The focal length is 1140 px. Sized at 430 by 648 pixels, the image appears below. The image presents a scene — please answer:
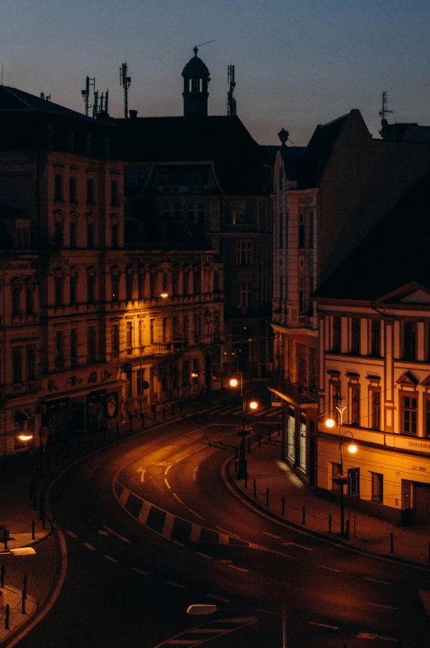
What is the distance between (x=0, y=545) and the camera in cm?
5072

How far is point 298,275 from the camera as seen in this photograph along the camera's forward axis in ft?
223

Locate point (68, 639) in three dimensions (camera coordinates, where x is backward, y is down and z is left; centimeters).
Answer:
(-3828, 1054, 489)

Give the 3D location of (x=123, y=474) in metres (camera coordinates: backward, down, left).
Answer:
(-67.94, 8.90, 5.44)

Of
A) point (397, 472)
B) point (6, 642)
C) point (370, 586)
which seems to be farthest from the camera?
point (397, 472)

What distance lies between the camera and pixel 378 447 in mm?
58750

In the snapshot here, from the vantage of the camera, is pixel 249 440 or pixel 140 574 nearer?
pixel 140 574

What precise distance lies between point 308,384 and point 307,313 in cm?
418

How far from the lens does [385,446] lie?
2302 inches

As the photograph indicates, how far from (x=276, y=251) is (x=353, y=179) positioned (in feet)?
26.0

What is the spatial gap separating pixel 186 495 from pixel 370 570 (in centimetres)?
1669

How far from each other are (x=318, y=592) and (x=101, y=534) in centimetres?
1309

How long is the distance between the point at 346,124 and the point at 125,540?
28561 mm

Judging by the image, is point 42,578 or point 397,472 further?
point 397,472

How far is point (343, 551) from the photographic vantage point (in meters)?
51.3

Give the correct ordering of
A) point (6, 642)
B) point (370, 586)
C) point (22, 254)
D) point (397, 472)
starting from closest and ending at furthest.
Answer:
point (6, 642), point (370, 586), point (397, 472), point (22, 254)

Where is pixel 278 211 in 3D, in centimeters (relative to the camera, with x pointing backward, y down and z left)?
(-7169, -706, -398)

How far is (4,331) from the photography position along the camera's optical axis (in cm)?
7488

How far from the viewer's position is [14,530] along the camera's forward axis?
177 ft

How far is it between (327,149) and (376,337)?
44.4 feet

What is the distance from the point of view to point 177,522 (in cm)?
5578

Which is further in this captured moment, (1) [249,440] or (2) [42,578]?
(1) [249,440]

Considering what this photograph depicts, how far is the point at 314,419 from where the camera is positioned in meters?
65.1
